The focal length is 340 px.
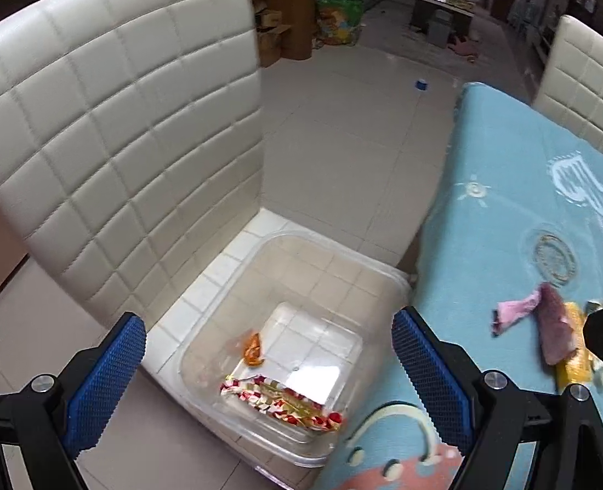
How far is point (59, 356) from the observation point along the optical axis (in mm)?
853

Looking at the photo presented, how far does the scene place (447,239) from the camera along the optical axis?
299 mm

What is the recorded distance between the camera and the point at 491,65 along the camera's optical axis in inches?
95.44

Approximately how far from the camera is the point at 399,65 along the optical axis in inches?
82.85

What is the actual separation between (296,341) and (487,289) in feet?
1.103

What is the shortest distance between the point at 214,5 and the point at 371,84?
1.818 meters

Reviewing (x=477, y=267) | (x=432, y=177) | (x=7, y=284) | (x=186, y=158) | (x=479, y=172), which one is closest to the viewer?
(x=477, y=267)

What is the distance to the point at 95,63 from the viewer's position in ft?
0.777

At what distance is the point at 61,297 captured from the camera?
970 millimetres

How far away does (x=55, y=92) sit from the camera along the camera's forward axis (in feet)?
0.696

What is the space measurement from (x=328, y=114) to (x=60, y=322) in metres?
1.549

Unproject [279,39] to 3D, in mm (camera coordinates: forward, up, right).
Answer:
(1865, 1307, -117)

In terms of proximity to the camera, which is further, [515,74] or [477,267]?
[515,74]

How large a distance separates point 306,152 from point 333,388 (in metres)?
1.175

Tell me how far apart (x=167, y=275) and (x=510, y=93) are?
110.53 inches

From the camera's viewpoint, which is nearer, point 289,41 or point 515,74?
point 289,41

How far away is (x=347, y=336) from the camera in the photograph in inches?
21.07

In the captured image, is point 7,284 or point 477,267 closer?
point 477,267

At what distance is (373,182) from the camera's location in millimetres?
1392

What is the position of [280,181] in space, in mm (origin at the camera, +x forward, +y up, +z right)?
(1354, 257, -82)

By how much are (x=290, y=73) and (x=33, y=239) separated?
77.41 inches

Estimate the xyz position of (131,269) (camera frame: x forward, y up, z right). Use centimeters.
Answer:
(40.0, -3.5, -22.0)

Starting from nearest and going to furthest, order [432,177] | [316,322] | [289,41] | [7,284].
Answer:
[316,322]
[7,284]
[432,177]
[289,41]
